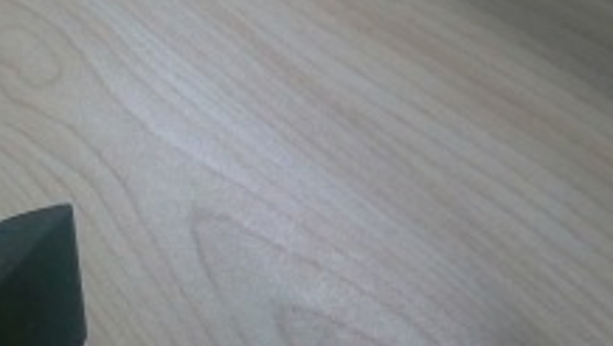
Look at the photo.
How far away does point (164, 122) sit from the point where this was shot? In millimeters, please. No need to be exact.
140 millimeters
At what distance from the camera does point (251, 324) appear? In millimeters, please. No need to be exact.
118 millimeters
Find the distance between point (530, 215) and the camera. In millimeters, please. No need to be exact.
128 millimeters
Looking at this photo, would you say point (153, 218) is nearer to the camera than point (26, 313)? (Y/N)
N
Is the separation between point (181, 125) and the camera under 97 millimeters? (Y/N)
N
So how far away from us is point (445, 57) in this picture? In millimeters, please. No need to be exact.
147 millimeters
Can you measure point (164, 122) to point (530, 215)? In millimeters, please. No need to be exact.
83 millimeters
